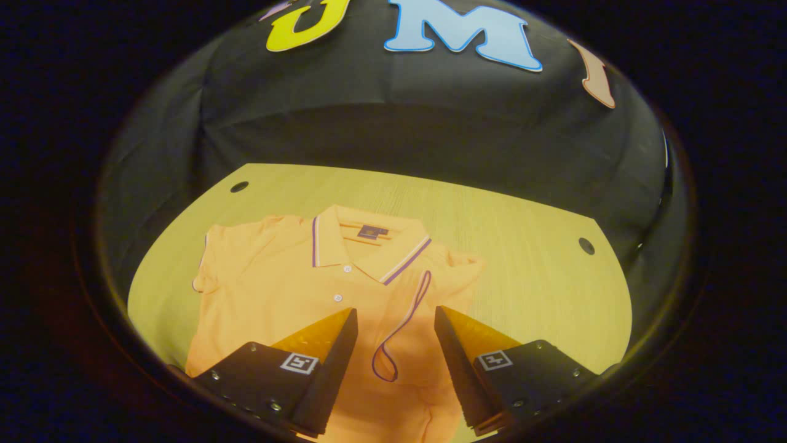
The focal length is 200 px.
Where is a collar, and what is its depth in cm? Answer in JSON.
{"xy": [389, 260], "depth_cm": 24.3}
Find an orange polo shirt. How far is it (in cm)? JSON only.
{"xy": [293, 268], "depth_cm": 22.2}
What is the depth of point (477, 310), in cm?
19.7
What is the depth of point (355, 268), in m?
0.231
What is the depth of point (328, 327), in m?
0.110
